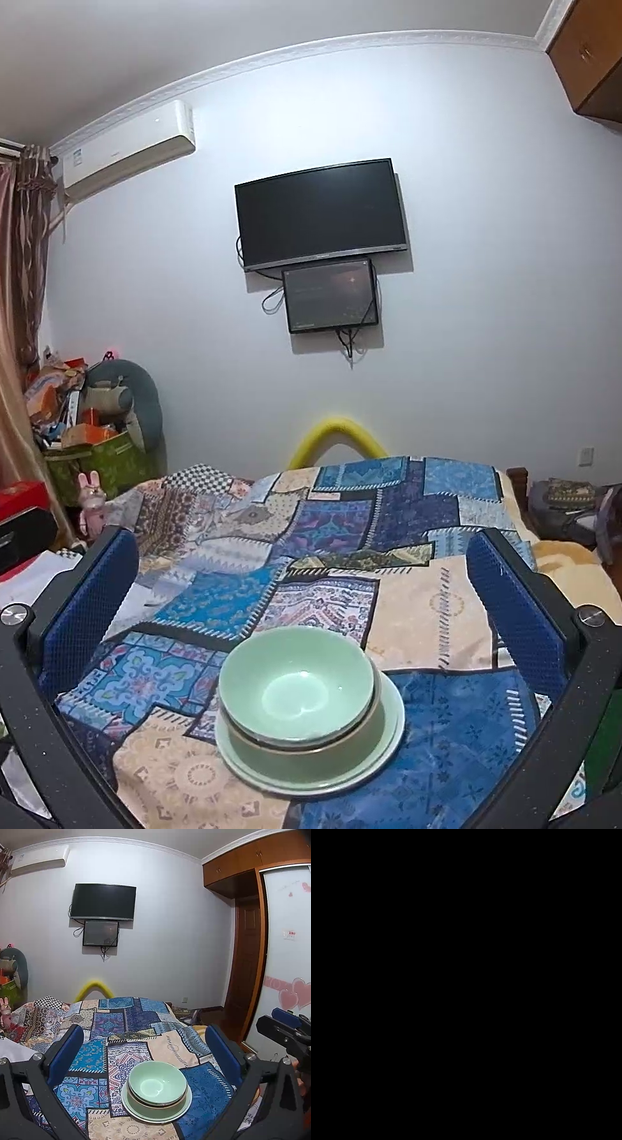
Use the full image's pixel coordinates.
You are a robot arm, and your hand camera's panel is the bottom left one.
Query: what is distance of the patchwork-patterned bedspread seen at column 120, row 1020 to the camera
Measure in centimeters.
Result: I'd estimate 88.8 cm.
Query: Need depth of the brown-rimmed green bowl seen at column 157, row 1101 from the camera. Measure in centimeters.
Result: Estimated at 24.2 cm.
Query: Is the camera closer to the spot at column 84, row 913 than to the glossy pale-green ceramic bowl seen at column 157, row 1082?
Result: no
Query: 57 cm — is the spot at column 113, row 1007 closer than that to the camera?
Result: no
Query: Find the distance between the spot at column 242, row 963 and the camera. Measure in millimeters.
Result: That's 2054 mm.
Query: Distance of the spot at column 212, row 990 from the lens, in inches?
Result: About 92.8 in.
